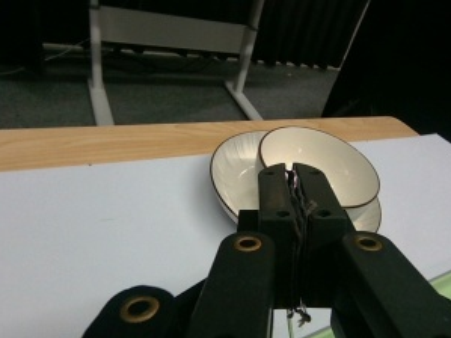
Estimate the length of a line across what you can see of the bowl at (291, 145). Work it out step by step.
True span: about 11.4 cm
Opposite edges: (265, 134), (377, 191)
Span in pixels = sqrt((377 - 265)^2 + (191 - 134)^2) = 126 px
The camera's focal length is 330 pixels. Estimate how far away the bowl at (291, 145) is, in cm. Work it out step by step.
Depth = focal length * true span / span in pixels = 330 * 11.4 / 126 = 29.9 cm
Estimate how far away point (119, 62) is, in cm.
190.2
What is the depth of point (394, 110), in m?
1.292
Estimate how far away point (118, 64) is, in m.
1.877
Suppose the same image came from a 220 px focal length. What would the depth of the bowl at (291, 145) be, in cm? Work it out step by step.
Depth = focal length * true span / span in pixels = 220 * 11.4 / 126 = 19.9 cm
